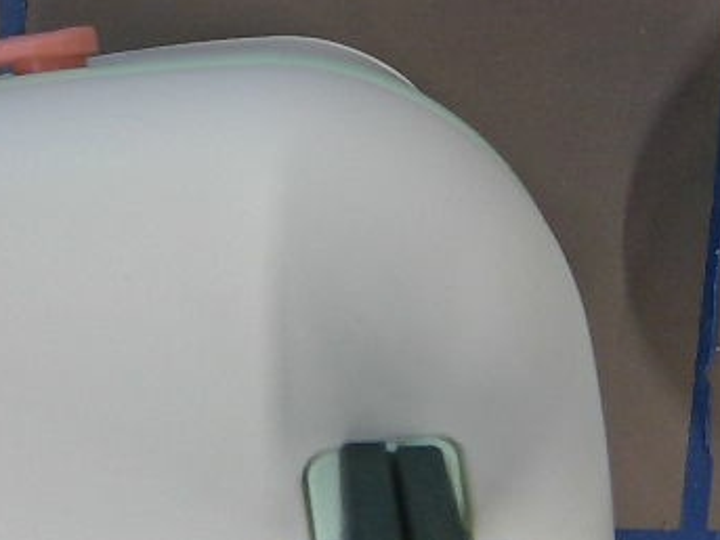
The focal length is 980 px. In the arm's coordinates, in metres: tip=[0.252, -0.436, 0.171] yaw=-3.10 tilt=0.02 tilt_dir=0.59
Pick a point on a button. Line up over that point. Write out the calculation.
Button: at (328, 492)
Spot straight below the gripper: (357, 253)
Offset right in the picture ≈ -0.009 m
Offset up in the picture ≈ 0.003 m
Picture right, in the arm's axes = (cos(yaw), sin(yaw)) = (cos(-3.10), sin(-3.10)) = (-0.999, -0.042)
Picture up, in the arm's axes = (-sin(yaw), cos(yaw)) = (0.042, -0.999)
Move = offset right × picture right + offset up × picture up = -0.009 × (-0.999, -0.042) + 0.003 × (0.042, -0.999) = (0.009, -0.003) m
Goal = tip + move = (0.252, -0.436) + (0.009, -0.003) = (0.261, -0.439) m
Distance to move = √(0.009² + (-0.003)²) = 0.009 m
Lined up already (within 0.02 m)? 0.009 < 0.02, so yes
